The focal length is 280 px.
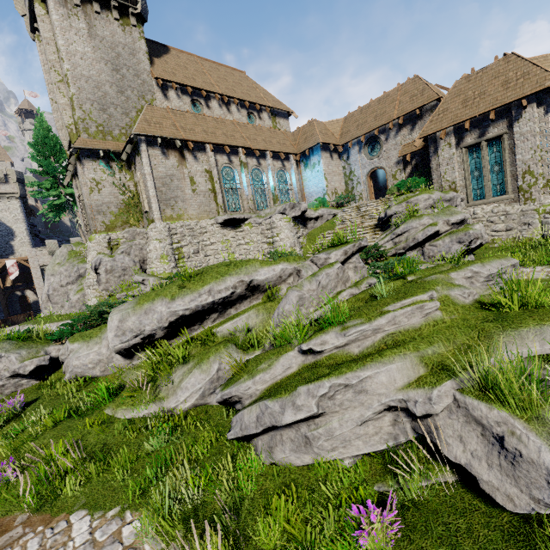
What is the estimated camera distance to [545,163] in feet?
48.8

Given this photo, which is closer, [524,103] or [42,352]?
[42,352]

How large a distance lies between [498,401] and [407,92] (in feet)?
87.0

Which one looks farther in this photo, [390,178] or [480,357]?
[390,178]

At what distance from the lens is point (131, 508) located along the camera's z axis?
5.00m

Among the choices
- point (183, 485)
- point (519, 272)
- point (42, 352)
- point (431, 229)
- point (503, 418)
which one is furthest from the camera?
point (431, 229)

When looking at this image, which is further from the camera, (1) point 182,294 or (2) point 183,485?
(1) point 182,294

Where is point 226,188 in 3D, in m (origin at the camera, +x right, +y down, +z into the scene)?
(-3.90, -6.93, 22.08)

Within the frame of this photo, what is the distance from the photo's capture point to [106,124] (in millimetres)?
19703

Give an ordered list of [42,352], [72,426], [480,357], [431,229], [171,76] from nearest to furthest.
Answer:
[480,357], [72,426], [42,352], [431,229], [171,76]

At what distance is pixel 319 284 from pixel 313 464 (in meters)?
4.03

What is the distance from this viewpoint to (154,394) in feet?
26.3

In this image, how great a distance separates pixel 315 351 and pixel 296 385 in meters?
0.91

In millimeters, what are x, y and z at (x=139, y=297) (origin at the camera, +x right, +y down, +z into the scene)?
(-4968, 836, 10094)

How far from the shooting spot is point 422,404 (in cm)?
417

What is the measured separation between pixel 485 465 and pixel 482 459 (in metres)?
0.07

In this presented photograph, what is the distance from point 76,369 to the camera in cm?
981

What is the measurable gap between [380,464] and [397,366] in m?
1.79

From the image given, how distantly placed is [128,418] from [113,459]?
1823 mm

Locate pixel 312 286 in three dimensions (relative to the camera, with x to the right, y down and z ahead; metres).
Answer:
(1.02, 0.32, 7.47)

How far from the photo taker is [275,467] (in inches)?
200

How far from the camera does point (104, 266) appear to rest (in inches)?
682

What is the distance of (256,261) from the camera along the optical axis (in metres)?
9.91
